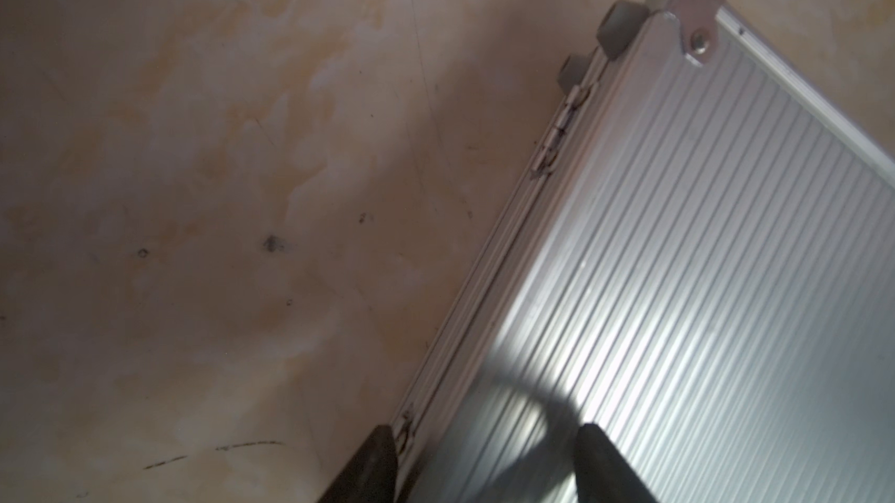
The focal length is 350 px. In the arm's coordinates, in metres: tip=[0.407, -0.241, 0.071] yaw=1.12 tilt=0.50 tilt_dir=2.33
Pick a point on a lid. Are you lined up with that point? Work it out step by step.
Lid: pixel (740, 314)
Going straight down, the gripper lands at: (479, 444)
Error right in the picture ~ 0.075 m
Error up in the picture ~ 0.032 m
Picture right, in the arm's axes = (cos(yaw), sin(yaw)) = (cos(1.12), sin(1.12)) = (0.436, 0.900)
Picture up, in the arm's axes = (-sin(yaw), cos(yaw)) = (-0.900, 0.436)
Move = error right * picture right + error up * picture up = 0.075 * (0.436, 0.900) + 0.032 * (-0.900, 0.436) = (0.004, 0.081) m
Goal = tip + move = (0.407, -0.241) + (0.004, 0.081) = (0.411, -0.160) m
Length of the move = sqrt(0.004**2 + 0.081**2) = 0.081 m
Lined up (within 0.02 m)? 0.081 >= 0.02, so no
